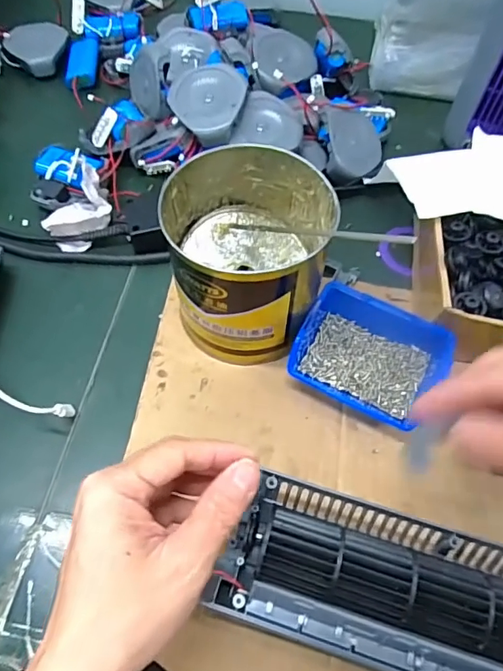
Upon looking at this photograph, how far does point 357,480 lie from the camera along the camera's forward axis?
366mm

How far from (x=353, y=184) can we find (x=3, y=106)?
0.40 m

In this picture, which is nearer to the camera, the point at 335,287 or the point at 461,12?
the point at 335,287

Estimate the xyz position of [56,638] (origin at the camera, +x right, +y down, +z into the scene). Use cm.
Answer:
(-8.2, 12.7, 20.4)

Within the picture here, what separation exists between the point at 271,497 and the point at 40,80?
1.847 ft

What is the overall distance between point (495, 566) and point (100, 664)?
248 millimetres

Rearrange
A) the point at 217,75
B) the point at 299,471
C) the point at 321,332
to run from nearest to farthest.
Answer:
the point at 299,471, the point at 321,332, the point at 217,75

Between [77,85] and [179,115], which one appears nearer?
[179,115]

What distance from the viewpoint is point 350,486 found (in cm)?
36.5

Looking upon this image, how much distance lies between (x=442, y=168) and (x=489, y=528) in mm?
298

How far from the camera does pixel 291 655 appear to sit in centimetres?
30.4

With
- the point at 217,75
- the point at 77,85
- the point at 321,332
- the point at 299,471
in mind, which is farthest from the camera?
the point at 77,85

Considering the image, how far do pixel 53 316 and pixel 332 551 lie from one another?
0.993ft

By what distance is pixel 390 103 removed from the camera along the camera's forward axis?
1.933ft

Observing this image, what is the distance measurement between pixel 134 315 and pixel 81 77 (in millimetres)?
319

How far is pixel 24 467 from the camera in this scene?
36.8 cm

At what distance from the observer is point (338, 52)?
1.739ft

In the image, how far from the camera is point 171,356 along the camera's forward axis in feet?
1.34

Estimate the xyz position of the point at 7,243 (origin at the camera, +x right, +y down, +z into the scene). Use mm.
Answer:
(-230, -86, 459)

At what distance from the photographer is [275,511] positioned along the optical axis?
305mm

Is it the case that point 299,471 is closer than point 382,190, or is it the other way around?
point 299,471

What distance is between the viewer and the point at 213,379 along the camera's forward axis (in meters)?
0.40

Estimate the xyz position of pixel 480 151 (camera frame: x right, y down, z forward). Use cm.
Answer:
(21.0, -16.9, 44.7)
